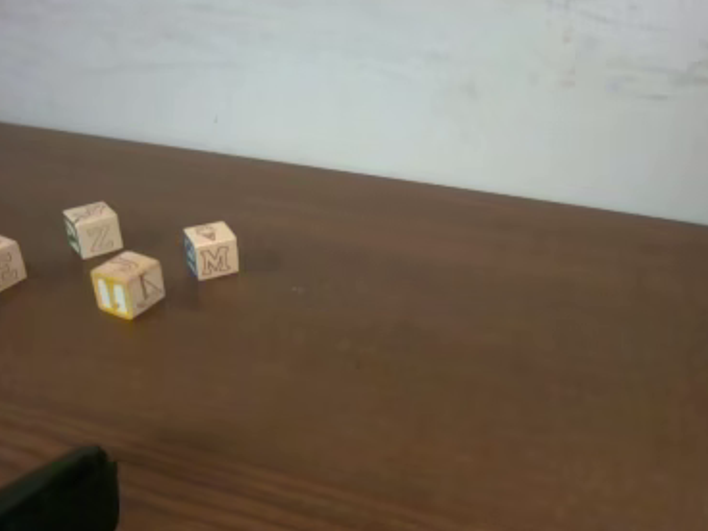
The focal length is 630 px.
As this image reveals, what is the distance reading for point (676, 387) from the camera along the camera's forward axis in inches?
14.59

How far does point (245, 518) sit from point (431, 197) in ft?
1.271

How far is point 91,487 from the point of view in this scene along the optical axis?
0.304ft

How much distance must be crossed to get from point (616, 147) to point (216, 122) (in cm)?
41.0

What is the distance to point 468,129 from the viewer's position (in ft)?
1.967

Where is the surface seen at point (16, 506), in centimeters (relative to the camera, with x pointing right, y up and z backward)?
(-3.9, -2.8, -7.7)

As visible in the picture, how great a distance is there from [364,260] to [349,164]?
7.41 inches

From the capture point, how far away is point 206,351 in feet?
1.307

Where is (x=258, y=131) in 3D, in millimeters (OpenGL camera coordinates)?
(-98, 141, -668)

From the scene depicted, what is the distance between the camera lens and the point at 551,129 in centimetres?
57.6

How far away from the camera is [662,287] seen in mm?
472

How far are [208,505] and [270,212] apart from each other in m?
0.313

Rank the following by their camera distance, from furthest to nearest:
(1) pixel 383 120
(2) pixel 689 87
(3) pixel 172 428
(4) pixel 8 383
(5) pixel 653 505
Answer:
(1) pixel 383 120, (2) pixel 689 87, (4) pixel 8 383, (3) pixel 172 428, (5) pixel 653 505

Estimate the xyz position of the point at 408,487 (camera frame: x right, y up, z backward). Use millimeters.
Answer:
(28, -109, -308)

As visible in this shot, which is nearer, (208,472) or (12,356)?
(208,472)

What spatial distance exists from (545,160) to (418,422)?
0.345m

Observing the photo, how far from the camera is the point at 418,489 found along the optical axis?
1.006 feet

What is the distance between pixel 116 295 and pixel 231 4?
0.335 metres

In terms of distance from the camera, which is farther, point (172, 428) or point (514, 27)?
point (514, 27)

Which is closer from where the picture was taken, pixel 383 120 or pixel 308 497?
pixel 308 497

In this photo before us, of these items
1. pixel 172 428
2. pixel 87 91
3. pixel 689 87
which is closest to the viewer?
pixel 172 428

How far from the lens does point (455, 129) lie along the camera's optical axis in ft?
1.981

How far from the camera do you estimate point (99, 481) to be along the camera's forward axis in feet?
0.312
